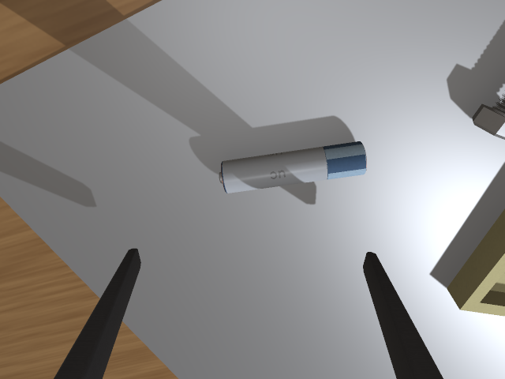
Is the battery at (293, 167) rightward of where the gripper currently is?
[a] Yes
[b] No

a

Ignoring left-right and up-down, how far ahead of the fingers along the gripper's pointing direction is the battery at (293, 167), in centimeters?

0.8 cm

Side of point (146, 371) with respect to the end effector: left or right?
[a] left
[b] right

a

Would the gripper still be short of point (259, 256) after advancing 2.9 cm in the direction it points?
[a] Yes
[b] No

b

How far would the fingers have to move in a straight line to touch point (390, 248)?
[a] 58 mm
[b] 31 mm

a

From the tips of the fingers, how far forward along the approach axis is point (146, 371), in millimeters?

11 mm

